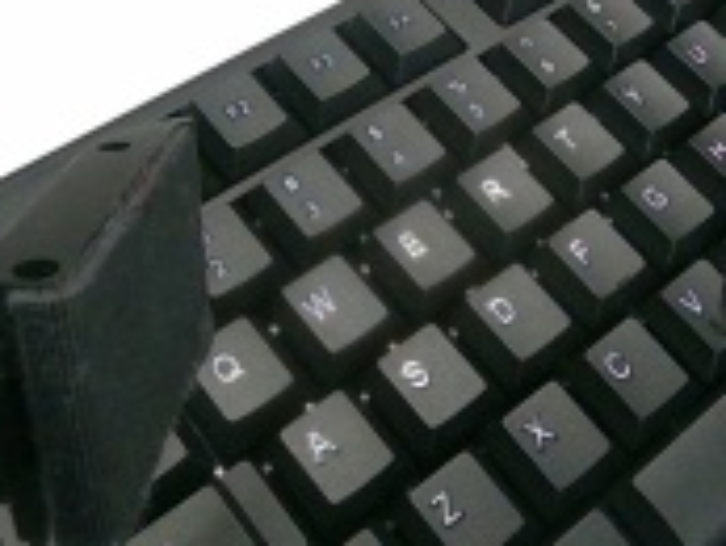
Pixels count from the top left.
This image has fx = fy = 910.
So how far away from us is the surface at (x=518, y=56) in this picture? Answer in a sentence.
The camera sees the surface at (x=518, y=56) at a depth of 175 mm.
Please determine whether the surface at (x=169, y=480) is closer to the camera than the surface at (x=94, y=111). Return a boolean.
True
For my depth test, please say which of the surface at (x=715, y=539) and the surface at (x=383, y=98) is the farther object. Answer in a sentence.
In terms of distance to the camera, between the surface at (x=715, y=539) and the surface at (x=383, y=98) the larger belongs to the surface at (x=383, y=98).
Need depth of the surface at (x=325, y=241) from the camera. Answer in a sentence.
The estimated depth of the surface at (x=325, y=241) from the camera is 155 mm.
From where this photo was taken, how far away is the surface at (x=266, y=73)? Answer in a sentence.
The surface at (x=266, y=73) appears at a camera distance of 174 mm.
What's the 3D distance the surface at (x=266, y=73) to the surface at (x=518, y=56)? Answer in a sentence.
Measured point to point, the surface at (x=266, y=73) and the surface at (x=518, y=56) are 49 mm apart.
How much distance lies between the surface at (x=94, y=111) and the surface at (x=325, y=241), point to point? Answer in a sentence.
The distance from the surface at (x=94, y=111) to the surface at (x=325, y=241) is 64 mm.
